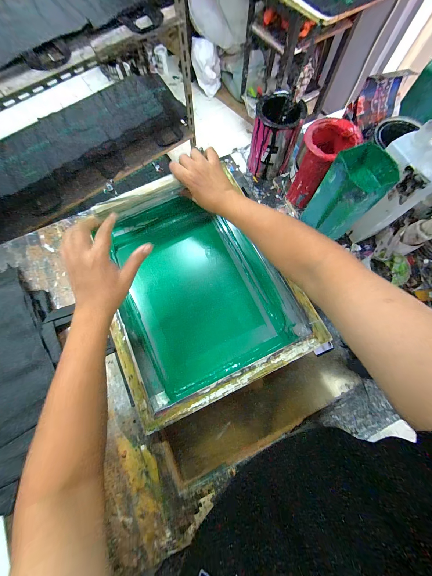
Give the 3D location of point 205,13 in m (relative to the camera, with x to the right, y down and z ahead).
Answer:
(-0.072, -1.959, 1.488)

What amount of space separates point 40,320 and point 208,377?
0.39 metres

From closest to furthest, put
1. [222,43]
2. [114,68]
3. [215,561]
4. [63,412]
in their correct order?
1. [63,412]
2. [215,561]
3. [222,43]
4. [114,68]

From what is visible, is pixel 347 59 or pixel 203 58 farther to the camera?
pixel 203 58

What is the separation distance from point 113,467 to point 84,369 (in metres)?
0.26

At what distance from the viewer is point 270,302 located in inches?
18.75

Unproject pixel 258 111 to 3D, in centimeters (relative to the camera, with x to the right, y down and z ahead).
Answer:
(9.1, -38.0, 45.1)

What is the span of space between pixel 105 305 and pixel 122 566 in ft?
1.49

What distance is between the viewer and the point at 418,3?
1115mm

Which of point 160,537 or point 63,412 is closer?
point 63,412

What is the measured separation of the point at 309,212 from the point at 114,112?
140.0 cm

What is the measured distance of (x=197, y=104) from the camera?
1945 mm

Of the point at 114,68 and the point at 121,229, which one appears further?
the point at 114,68

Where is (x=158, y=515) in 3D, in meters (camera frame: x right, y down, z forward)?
(-0.105, 0.413, 0.379)

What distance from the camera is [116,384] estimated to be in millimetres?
440

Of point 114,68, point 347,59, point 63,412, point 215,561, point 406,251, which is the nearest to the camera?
point 63,412

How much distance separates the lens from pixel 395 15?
116.4cm

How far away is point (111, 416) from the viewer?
42.3 cm

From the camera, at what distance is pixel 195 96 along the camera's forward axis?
1.90m

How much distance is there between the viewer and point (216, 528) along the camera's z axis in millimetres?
360

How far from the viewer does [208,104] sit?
1.93 m

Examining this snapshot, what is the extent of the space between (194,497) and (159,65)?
9.697ft

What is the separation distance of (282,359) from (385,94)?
22.07 inches
